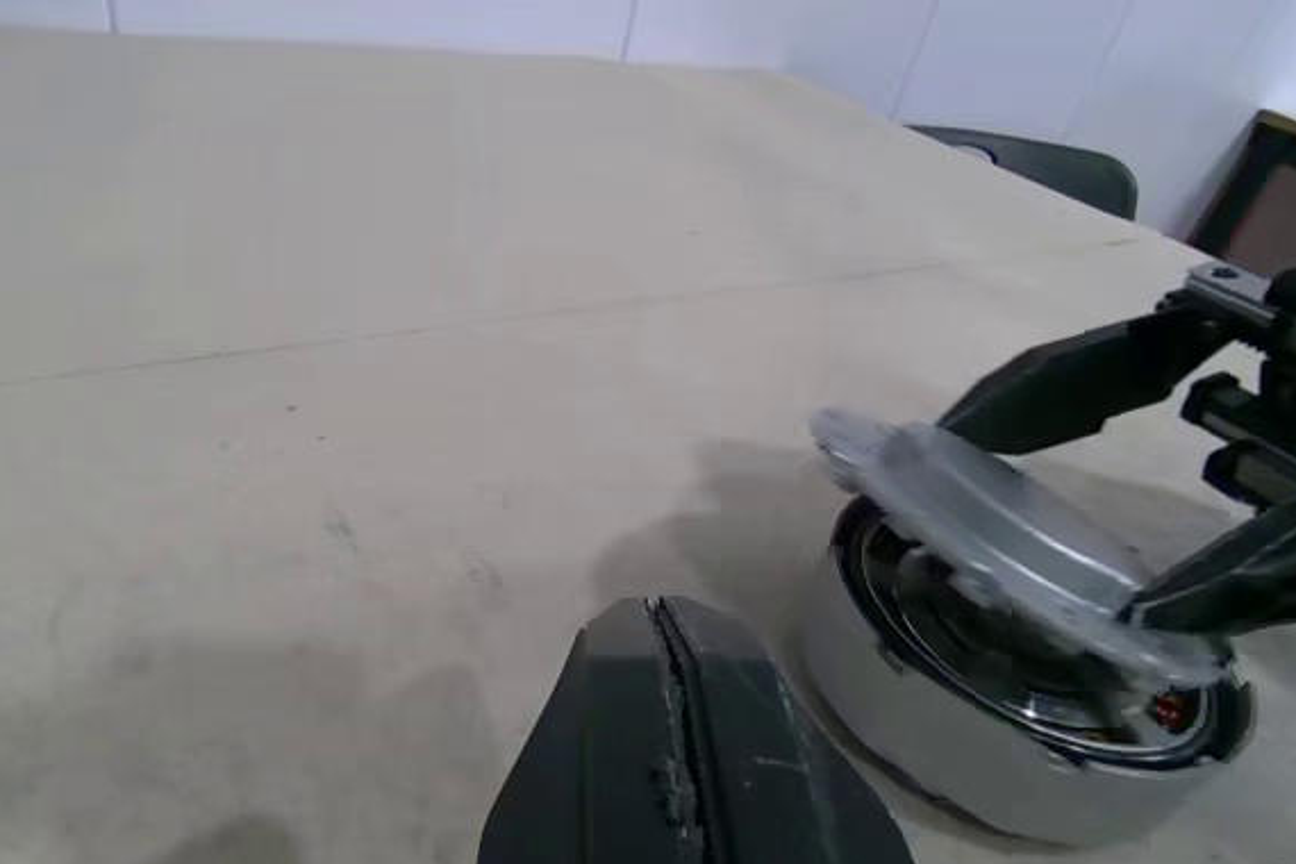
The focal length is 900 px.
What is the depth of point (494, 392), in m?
0.272
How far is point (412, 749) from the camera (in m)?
0.167
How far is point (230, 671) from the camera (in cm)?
17.2
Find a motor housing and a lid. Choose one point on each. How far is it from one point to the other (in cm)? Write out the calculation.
Motor housing: pixel (985, 737), depth ≈ 16.3 cm
Lid: pixel (1008, 533), depth ≈ 16.7 cm
Difference in the image plane ≈ 3.8 cm
Depth difference = 16.7 − 16.3 = 0.4 cm
Total distance = √(difference in the image plane² + depth difference²) = √(3.8² + 0.4²) = 3.8 cm
